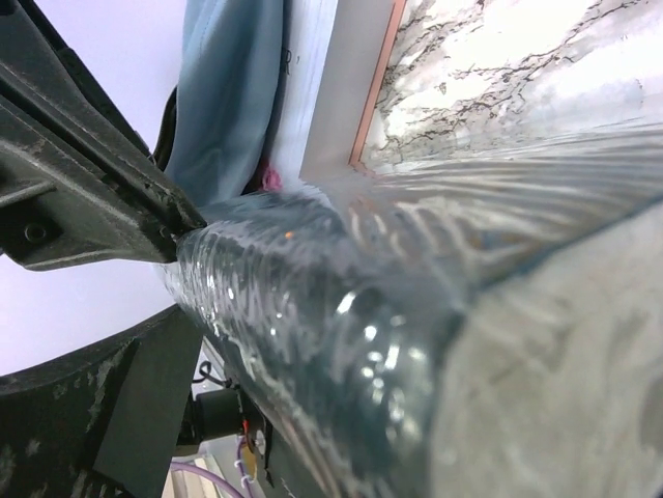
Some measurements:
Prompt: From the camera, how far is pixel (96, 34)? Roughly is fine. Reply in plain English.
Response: From the lens, pixel (96, 34) is about 68 centimetres away.

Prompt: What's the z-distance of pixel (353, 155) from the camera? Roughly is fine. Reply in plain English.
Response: From the lens, pixel (353, 155) is about 29 centimetres away.

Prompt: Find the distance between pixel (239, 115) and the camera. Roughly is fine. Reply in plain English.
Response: The camera is separated from pixel (239, 115) by 31 centimetres.

